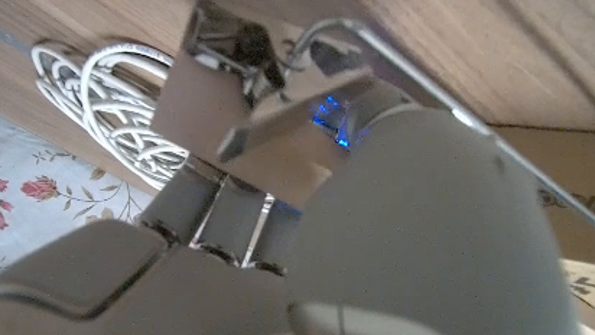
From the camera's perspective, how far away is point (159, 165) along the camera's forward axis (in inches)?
12.15

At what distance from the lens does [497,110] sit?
17.7cm

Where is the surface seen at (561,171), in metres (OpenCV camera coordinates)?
(0.131, 0.003, 0.173)

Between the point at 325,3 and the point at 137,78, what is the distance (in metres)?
0.16

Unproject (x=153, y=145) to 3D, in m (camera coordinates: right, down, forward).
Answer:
(-0.133, -0.018, 0.285)

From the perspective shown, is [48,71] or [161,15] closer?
[161,15]

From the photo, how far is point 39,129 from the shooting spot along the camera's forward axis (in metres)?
0.41

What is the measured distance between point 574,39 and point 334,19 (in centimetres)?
9.5

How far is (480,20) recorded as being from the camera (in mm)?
144

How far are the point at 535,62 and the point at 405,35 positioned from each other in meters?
0.06

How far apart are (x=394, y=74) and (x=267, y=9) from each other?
7.2 centimetres

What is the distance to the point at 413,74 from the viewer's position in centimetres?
17.1

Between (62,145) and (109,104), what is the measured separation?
278mm

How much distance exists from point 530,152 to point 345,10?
117 mm

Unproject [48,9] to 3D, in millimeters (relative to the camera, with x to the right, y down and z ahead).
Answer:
(-166, -97, 208)

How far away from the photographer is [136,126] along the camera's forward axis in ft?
0.85

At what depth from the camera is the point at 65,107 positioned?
1.003 feet

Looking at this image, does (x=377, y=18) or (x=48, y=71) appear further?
(x=48, y=71)

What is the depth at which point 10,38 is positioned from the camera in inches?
9.75

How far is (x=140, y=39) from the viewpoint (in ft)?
0.68

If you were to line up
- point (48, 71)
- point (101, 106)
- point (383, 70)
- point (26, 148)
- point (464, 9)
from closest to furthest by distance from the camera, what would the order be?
point (464, 9) → point (383, 70) → point (101, 106) → point (48, 71) → point (26, 148)

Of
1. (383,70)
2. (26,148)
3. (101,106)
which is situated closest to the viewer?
(383,70)

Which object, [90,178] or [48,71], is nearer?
[48,71]
